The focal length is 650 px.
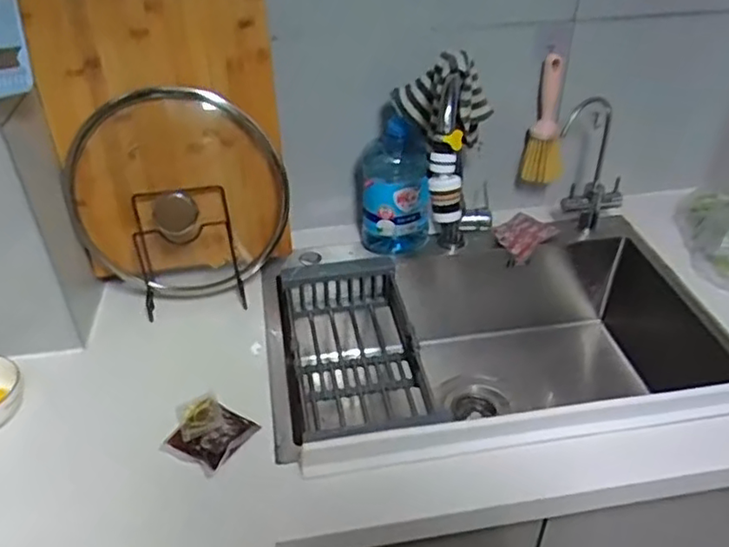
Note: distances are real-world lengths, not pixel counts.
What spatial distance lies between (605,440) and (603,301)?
485mm

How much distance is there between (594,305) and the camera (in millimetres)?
1248

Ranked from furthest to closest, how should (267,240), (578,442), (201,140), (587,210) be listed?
(587,210) → (267,240) → (201,140) → (578,442)

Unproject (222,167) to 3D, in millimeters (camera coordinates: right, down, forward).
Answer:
(-205, -154, 940)

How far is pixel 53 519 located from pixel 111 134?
0.494 meters

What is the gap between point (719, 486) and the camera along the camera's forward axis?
797 millimetres

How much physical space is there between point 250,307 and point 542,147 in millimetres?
552

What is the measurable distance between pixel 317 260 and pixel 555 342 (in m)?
0.489

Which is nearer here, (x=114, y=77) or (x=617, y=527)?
(x=114, y=77)

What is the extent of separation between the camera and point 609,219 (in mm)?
1164

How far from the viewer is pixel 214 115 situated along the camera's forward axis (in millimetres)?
892

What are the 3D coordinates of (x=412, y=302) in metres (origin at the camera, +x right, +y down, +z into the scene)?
(0.088, 0.053, 1.187)

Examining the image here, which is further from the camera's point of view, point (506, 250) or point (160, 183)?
point (506, 250)

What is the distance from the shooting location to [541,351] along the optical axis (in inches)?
48.50

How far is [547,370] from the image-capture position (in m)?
1.238

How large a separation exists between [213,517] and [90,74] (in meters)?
0.575

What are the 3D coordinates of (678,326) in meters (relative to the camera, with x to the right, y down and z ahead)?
(0.557, 0.095, 1.155)

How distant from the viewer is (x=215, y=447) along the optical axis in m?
0.771

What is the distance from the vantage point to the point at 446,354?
117.5cm

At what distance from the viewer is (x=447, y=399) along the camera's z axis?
3.756 ft

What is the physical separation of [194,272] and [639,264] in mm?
765

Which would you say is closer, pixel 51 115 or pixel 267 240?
pixel 51 115

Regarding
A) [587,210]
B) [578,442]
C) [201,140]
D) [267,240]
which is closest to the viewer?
[578,442]
